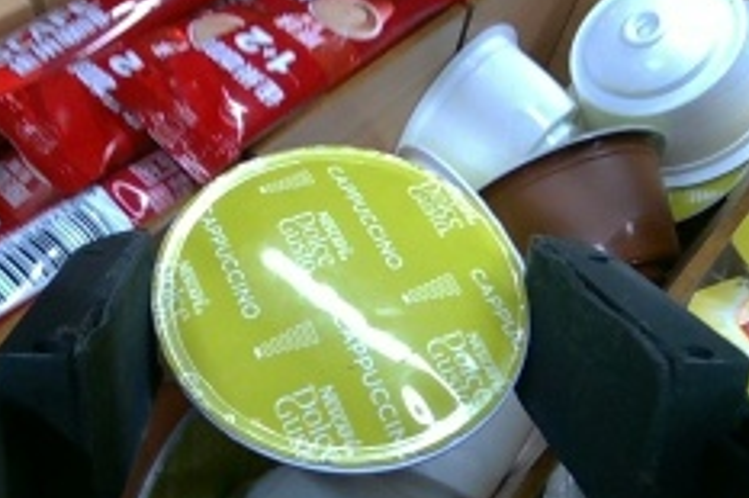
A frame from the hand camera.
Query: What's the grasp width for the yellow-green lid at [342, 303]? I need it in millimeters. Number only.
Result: 46
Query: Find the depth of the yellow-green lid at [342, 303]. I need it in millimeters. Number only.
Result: 86
